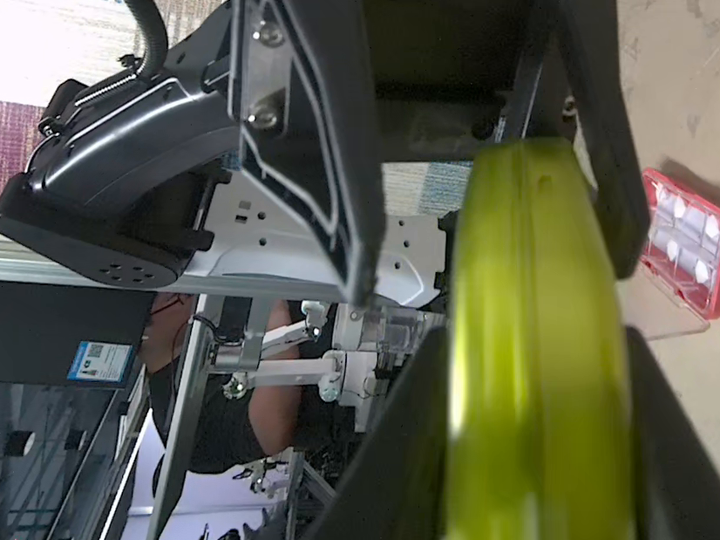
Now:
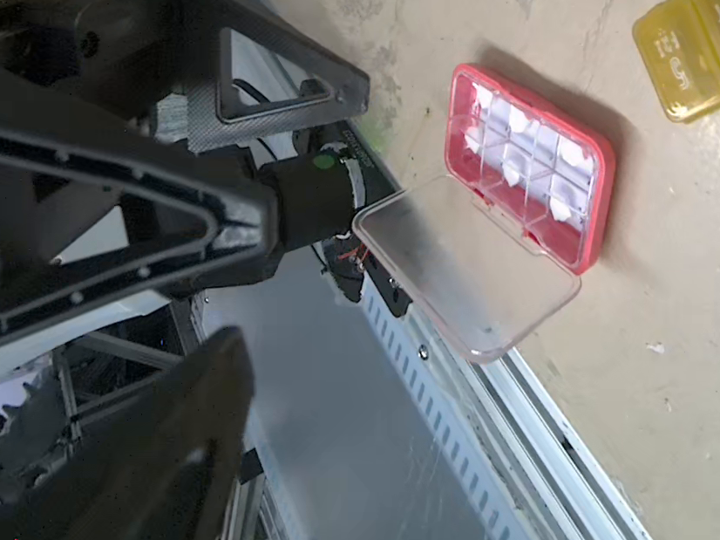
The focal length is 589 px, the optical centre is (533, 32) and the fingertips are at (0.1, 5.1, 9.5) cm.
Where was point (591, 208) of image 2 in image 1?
[719, 267]
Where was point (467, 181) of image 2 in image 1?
[645, 258]
